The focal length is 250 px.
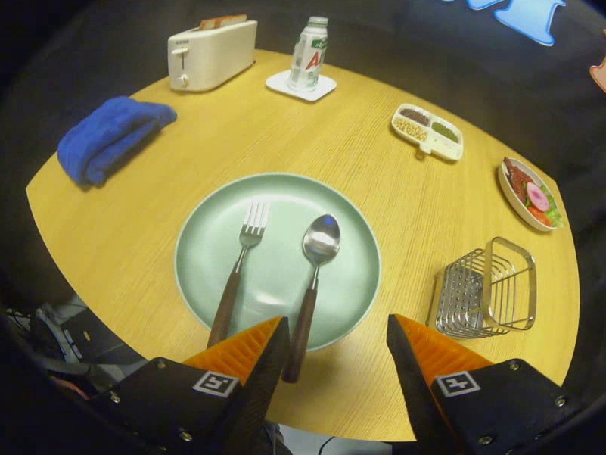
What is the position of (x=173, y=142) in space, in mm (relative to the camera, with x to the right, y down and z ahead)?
(-222, -156, 352)

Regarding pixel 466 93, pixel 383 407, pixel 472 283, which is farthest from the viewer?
pixel 466 93

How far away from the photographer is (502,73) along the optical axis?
320mm

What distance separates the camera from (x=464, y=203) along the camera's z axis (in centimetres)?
33.3

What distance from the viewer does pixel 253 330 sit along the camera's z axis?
0.129 meters

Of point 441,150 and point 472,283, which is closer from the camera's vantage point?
point 472,283

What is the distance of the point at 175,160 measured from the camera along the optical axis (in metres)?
0.330

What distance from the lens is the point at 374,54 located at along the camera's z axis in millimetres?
482

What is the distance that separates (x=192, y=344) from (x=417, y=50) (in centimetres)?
76.3

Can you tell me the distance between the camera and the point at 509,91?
1.141 ft

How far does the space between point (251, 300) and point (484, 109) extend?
69.5 cm

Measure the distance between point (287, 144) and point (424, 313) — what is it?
0.328 metres

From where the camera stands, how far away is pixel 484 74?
357mm

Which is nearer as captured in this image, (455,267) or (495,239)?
(495,239)

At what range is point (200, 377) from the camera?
73 mm

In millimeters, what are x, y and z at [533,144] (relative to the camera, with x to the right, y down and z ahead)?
(611, -261, 415)

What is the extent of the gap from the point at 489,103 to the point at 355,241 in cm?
56.9

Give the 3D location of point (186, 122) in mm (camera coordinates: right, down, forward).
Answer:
(-224, -216, 384)

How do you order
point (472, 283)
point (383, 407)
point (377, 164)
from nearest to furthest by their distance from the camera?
point (383, 407) < point (472, 283) < point (377, 164)

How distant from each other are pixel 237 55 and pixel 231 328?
604 millimetres

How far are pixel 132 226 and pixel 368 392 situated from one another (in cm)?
34.7

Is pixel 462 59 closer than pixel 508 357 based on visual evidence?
No

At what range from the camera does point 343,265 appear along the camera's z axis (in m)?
0.257
